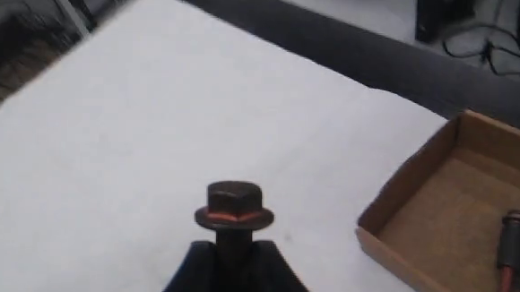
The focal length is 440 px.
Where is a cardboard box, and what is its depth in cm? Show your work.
Location: (431, 226)
Edges: (359, 238), (498, 238)
Apparent size = 498 − 359 = 139 px
Physical size ≈ 11.2 cm
Distance from the camera = focal length × physical size ÷ apparent size = 440 × 11.2 ÷ 139 = 35.5 cm
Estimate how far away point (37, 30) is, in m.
1.87
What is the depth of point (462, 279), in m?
0.34
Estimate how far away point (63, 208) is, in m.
0.49
